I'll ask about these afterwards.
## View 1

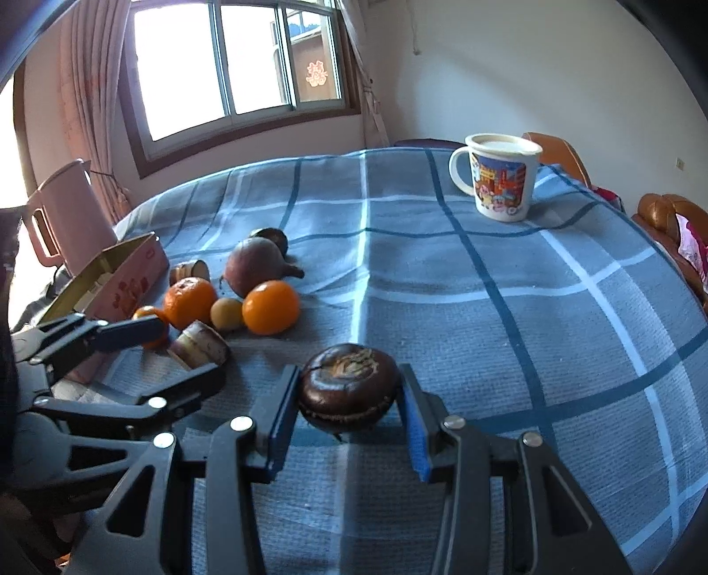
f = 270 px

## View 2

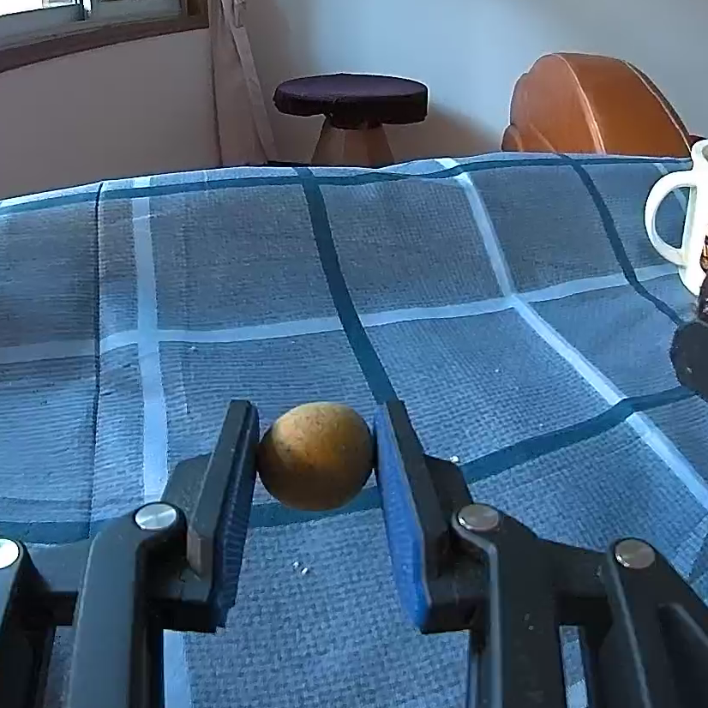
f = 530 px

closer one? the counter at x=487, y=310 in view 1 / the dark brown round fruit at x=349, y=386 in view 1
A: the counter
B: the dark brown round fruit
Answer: B
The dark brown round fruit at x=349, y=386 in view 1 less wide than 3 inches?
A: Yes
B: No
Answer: A
